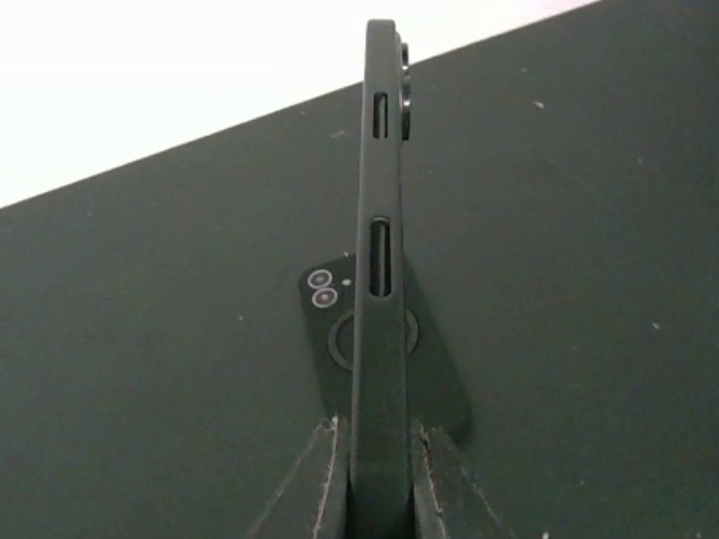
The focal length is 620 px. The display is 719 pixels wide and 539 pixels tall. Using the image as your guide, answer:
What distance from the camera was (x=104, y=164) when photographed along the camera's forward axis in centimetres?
58.8

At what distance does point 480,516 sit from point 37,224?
0.568 meters

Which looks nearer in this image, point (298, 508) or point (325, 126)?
point (298, 508)

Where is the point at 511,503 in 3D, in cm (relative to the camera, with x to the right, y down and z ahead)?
(7.3, 11.2, 29.7)

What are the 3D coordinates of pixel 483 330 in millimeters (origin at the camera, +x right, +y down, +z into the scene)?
(74, 36, 372)

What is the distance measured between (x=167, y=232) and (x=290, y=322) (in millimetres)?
158

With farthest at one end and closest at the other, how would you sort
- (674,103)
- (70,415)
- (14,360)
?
(674,103) → (14,360) → (70,415)

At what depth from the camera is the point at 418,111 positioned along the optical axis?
0.556m

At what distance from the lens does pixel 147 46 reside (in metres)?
0.533

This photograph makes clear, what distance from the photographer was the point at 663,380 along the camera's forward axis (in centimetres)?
32.5

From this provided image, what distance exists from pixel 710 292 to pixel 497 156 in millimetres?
192

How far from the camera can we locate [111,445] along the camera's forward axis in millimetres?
368

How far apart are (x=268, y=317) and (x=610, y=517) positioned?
0.234 metres

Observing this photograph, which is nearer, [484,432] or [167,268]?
[484,432]

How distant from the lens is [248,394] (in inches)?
14.72

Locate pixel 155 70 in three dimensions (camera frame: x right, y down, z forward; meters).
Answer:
(-0.182, -0.178, 0.548)

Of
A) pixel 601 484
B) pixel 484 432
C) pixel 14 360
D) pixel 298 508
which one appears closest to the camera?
pixel 298 508

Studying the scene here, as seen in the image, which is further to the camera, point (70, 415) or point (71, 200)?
point (71, 200)

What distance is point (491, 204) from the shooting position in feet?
1.473

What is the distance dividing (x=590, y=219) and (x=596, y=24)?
296 millimetres

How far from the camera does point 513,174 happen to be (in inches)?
18.39

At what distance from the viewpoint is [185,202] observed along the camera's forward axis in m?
0.527
